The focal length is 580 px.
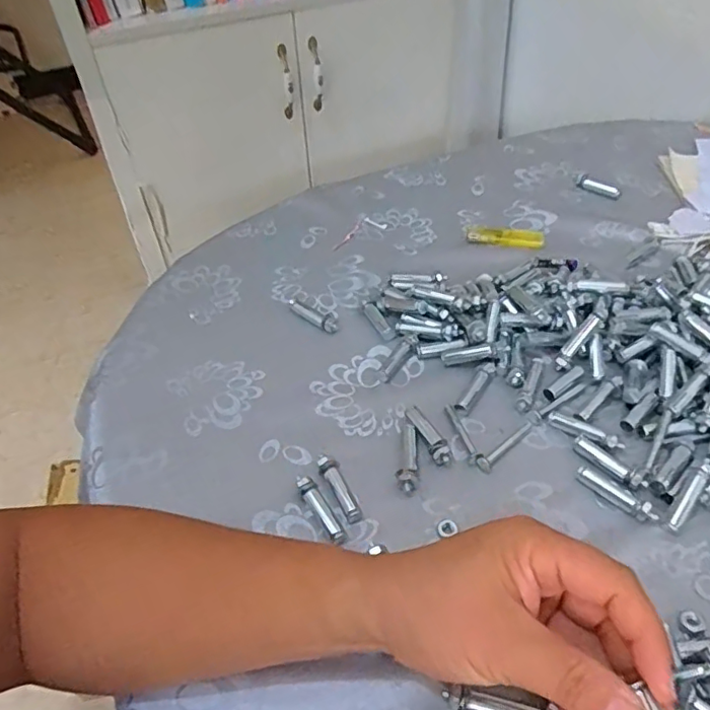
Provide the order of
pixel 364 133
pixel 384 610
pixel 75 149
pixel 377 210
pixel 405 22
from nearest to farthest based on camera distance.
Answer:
1. pixel 384 610
2. pixel 377 210
3. pixel 405 22
4. pixel 364 133
5. pixel 75 149

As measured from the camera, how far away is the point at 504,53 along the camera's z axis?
1.248 m

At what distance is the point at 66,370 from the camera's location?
4.795 ft

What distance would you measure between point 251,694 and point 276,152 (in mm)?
1223

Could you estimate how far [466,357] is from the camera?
48.2 centimetres

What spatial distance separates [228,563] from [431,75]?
47.93 inches

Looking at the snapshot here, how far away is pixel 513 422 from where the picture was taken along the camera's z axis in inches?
17.45

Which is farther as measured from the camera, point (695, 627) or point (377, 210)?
point (377, 210)

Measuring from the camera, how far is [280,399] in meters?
0.473

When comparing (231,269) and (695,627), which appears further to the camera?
(231,269)

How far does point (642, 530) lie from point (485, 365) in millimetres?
164

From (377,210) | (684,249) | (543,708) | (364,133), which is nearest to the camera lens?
(543,708)

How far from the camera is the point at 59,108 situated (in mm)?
2371

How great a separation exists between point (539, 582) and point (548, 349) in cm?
26.8

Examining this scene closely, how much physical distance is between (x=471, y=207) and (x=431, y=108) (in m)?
0.766

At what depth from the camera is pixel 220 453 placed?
1.440 ft

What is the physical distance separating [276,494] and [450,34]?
1126mm

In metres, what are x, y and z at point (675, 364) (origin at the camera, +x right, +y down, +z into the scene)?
(0.249, 0.008, 0.452)

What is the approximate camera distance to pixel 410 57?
121.6 centimetres

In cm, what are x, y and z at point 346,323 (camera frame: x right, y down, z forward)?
(-0.8, -2.9, 52.7)

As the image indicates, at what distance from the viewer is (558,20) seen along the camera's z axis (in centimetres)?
112.4

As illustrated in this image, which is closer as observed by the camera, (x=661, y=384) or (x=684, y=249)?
(x=661, y=384)

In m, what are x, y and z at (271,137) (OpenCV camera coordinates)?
(-0.187, -0.484, 1.300)
